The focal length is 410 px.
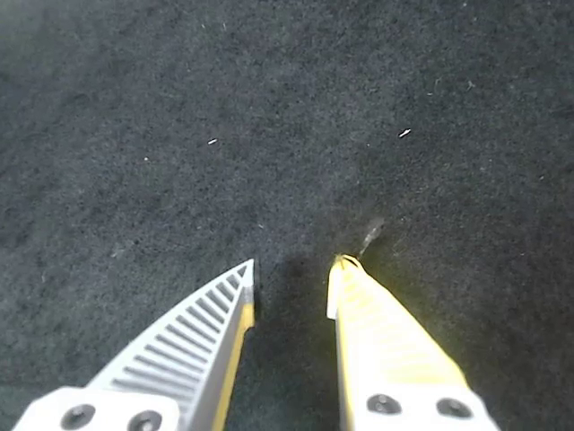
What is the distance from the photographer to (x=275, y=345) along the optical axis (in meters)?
0.135

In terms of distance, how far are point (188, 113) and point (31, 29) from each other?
0.229ft

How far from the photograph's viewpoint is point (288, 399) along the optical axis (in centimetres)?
13.2

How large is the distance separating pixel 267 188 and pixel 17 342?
3.89 inches

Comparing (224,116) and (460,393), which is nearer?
(460,393)

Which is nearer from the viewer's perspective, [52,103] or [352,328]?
[352,328]

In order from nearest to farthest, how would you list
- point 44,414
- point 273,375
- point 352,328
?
1. point 44,414
2. point 352,328
3. point 273,375

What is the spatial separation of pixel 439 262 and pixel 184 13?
0.129m

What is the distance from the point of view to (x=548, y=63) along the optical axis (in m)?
0.147

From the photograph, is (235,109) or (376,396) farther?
(235,109)

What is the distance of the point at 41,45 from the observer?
15.3cm

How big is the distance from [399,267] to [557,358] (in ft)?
0.189

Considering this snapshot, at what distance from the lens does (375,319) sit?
0.100m

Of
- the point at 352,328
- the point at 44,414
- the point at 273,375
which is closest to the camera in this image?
the point at 44,414

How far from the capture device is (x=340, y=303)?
4.27 inches

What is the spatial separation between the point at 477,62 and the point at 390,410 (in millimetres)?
127

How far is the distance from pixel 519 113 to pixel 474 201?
0.118 ft

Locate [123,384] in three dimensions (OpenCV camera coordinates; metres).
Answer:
(-0.030, 0.034, 0.081)

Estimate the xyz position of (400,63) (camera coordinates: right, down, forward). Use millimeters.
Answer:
(44, -53, 148)

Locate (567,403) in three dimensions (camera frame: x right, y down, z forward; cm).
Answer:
(9.3, 6.2, 13.0)

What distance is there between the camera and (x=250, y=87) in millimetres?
149

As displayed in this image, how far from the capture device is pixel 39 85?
15.1 cm

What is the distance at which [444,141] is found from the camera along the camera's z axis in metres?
0.143
